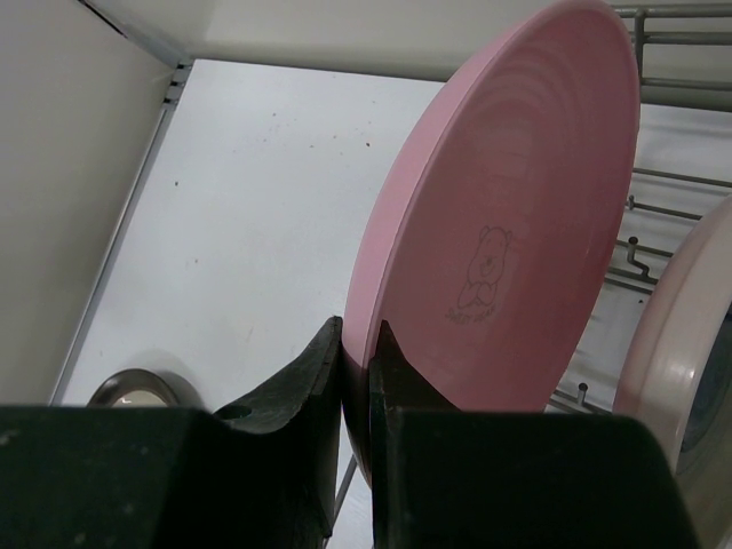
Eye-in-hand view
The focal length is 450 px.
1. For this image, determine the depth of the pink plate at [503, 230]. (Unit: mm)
194 mm
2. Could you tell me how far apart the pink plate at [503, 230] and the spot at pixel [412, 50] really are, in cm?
31.2 cm
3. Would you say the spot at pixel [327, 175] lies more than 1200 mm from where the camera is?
no
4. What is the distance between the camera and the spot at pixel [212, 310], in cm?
54.8 cm
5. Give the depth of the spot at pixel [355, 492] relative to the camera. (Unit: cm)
41.2 cm
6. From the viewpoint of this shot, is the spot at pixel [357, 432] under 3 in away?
no
